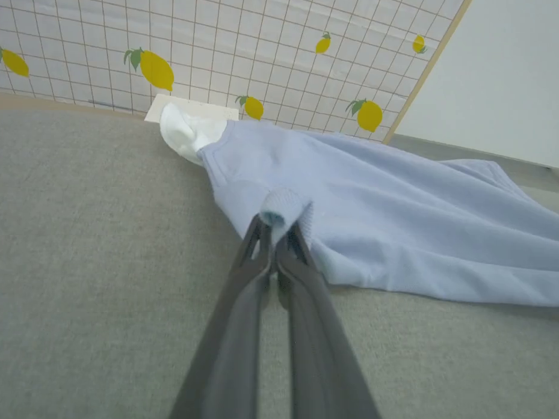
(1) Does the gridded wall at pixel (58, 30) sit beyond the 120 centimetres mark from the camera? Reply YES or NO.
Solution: NO
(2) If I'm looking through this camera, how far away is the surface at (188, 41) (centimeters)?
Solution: 63.4 centimetres
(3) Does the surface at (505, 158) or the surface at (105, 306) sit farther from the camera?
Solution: the surface at (505, 158)
